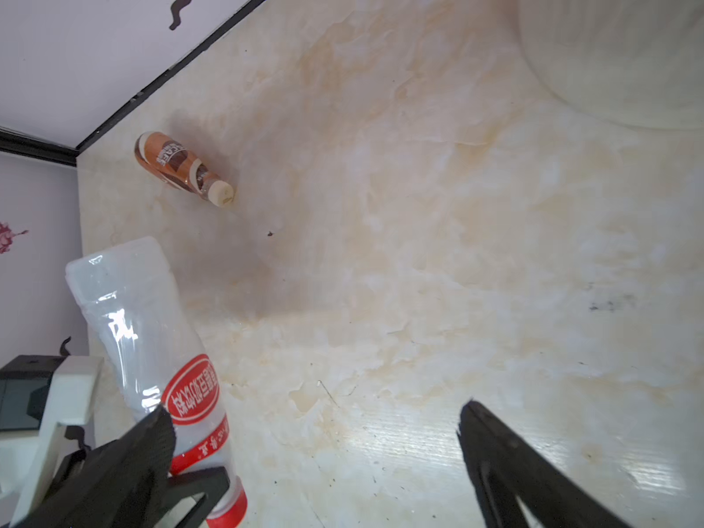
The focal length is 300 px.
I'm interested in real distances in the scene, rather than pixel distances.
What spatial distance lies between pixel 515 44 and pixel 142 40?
528 mm

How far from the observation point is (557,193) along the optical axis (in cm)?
25.6

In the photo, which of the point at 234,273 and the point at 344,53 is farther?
the point at 234,273

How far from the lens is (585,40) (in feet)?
0.58

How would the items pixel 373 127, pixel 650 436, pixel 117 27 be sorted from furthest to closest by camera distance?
1. pixel 117 27
2. pixel 373 127
3. pixel 650 436

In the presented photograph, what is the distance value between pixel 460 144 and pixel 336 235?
147 mm

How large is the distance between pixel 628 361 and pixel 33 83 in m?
0.86

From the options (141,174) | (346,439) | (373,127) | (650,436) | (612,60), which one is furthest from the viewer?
(141,174)

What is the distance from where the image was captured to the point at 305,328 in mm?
355

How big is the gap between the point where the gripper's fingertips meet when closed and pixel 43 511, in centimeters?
6.4

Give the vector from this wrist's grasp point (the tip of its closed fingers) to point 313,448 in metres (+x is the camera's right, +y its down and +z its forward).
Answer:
(-0.034, 0.155, 0.258)

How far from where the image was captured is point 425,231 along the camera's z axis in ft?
0.97

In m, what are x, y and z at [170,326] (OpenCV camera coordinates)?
(-0.118, 0.038, 0.181)

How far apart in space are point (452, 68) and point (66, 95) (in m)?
0.67

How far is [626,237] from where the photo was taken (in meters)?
0.24

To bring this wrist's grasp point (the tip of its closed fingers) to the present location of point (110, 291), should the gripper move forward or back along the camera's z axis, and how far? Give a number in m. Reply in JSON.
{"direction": "forward", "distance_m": 0.066}

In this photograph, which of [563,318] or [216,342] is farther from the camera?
[216,342]

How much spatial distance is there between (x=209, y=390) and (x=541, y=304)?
0.26 m

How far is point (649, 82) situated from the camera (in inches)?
7.15

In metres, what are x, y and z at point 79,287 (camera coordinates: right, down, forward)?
(-0.160, 0.013, 0.156)

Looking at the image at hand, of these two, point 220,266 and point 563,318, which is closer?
point 563,318

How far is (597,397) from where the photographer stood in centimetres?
25.1

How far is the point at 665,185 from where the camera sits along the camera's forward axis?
9.15 inches

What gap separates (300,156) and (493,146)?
0.667 feet

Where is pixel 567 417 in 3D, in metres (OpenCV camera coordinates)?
(0.165, 0.111, 0.258)

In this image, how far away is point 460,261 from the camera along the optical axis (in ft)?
0.93

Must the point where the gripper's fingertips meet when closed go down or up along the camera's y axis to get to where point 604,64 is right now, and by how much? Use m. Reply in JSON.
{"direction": "up", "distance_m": 0.154}
